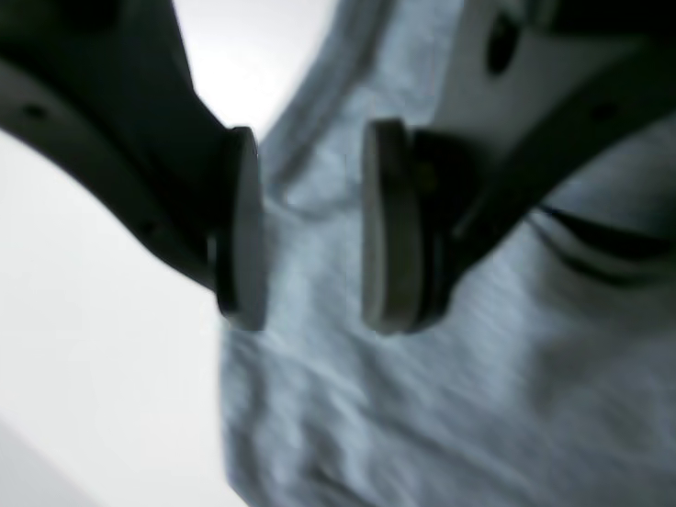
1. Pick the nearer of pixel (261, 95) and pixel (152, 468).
pixel (261, 95)
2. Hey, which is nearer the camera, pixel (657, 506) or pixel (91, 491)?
pixel (657, 506)
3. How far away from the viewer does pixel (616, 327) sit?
18.0 cm
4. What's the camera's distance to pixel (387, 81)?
18.4 cm
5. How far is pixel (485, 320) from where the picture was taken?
19.7 cm
